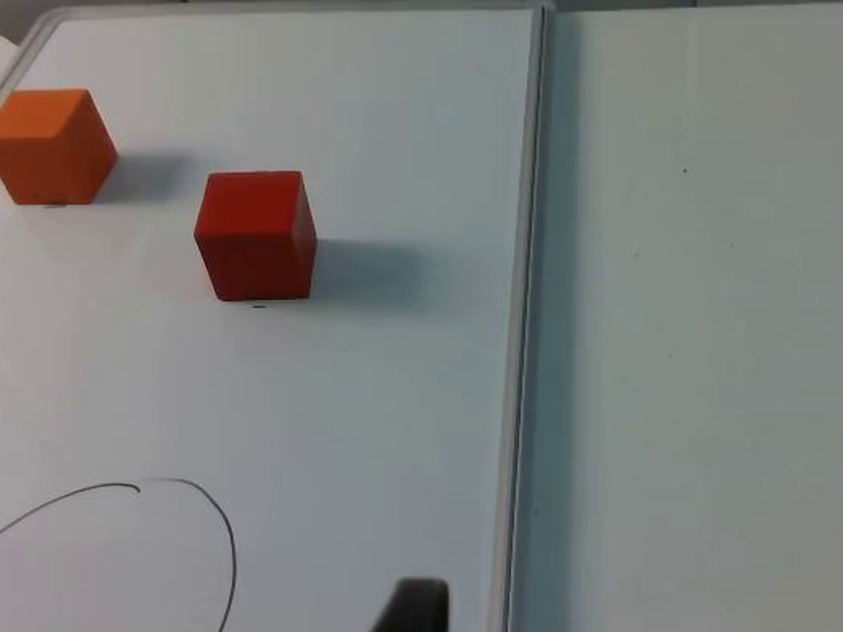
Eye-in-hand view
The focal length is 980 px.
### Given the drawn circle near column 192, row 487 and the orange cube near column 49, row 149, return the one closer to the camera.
The drawn circle, it seems.

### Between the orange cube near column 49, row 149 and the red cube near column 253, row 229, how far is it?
~16.6 cm

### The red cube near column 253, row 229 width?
It's about 6.7 cm across.

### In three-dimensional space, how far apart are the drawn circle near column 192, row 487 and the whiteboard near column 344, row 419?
Roughly 7.8 cm.

